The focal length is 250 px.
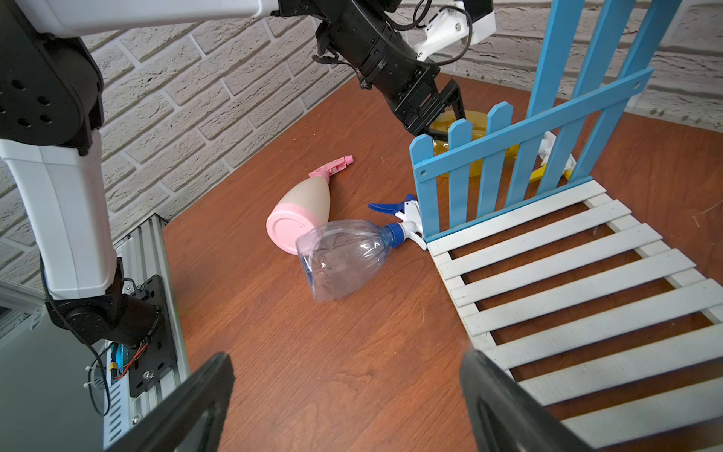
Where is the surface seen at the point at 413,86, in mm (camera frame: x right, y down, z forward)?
(78, -152, 305)

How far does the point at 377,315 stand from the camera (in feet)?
1.08

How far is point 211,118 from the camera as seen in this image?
623mm

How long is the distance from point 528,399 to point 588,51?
28.1 cm

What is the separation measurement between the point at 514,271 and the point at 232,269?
437mm

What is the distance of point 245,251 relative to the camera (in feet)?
1.56

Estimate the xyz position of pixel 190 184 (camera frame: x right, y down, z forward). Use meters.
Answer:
(-0.417, -0.091, 0.671)

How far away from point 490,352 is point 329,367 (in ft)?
0.60

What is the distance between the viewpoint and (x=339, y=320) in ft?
1.13

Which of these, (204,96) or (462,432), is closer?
(462,432)

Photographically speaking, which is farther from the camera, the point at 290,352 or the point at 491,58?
the point at 491,58

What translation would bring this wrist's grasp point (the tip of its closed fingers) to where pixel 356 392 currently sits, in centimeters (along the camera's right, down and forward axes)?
(0.8, 13.1, 19.3)

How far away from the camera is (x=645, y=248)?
0.871 feet

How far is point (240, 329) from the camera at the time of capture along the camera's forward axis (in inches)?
15.18

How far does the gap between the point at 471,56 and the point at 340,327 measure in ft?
1.90

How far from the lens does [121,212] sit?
0.61 metres

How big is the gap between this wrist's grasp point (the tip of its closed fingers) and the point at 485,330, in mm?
237

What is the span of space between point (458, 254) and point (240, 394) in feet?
1.10

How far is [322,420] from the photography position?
28.4cm

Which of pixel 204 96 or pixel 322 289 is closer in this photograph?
pixel 322 289

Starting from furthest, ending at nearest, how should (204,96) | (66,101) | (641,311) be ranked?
(204,96) → (641,311) → (66,101)

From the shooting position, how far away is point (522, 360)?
24.8 cm

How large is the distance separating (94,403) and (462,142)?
0.60 m

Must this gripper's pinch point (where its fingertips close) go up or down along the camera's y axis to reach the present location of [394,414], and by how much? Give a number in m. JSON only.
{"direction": "down", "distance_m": 0.137}

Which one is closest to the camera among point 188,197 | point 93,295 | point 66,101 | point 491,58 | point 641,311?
point 66,101

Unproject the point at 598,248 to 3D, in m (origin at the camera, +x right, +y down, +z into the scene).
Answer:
(0.276, 0.027, 0.279)

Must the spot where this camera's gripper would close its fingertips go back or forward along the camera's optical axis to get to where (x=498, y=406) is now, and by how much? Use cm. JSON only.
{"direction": "back", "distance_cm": 2.2}
